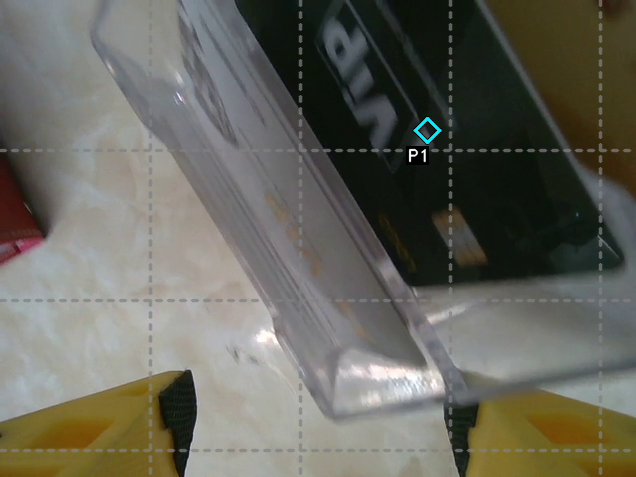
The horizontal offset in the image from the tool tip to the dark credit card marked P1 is 1.7 cm right.
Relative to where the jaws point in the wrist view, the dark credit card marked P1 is 6.1 cm up.
